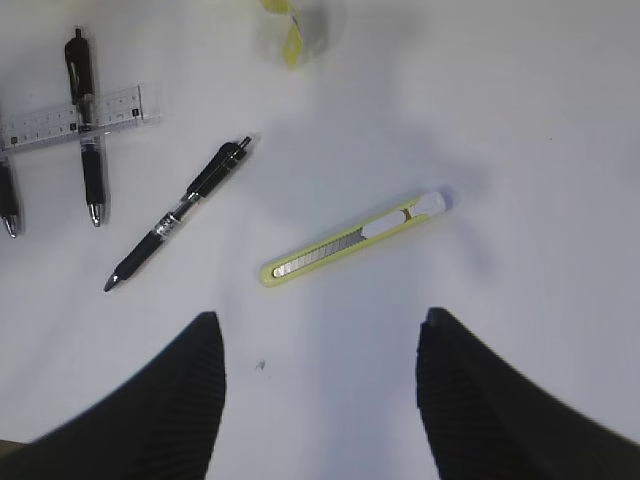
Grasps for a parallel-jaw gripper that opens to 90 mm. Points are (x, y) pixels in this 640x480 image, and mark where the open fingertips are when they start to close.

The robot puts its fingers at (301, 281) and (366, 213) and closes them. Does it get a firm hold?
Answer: No

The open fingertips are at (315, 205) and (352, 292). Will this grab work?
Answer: Yes

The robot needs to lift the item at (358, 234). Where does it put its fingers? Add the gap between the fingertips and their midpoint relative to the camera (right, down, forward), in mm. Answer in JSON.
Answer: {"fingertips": [[337, 193], [372, 286]], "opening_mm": 63, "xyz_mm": [21, 12, 312]}

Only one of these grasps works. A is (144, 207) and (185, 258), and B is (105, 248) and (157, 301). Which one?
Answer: A

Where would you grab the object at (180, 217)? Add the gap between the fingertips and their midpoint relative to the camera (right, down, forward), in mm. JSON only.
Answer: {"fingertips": [[163, 199], [195, 232]], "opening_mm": 34, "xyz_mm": [-98, -3, 341]}

